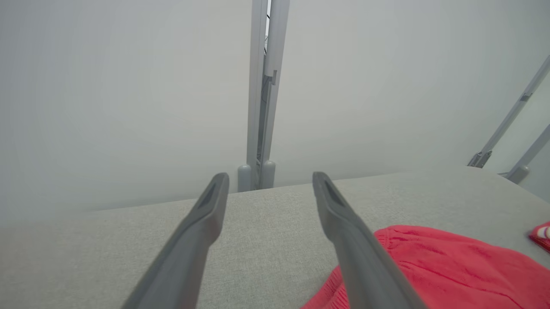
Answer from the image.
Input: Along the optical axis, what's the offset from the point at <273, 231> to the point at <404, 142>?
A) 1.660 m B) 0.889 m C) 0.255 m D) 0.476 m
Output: D)
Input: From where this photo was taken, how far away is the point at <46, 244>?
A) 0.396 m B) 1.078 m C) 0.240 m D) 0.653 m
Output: C)
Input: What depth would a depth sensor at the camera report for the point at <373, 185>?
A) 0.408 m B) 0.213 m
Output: A)
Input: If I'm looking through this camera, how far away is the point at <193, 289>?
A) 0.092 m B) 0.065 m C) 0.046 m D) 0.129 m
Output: B)
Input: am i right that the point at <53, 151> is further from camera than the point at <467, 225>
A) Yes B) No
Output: A)
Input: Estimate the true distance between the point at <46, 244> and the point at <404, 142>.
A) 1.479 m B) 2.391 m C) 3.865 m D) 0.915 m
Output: D)
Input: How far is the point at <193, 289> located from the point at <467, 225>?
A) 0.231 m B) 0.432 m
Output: B)
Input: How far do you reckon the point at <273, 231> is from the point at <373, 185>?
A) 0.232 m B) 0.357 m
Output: A)
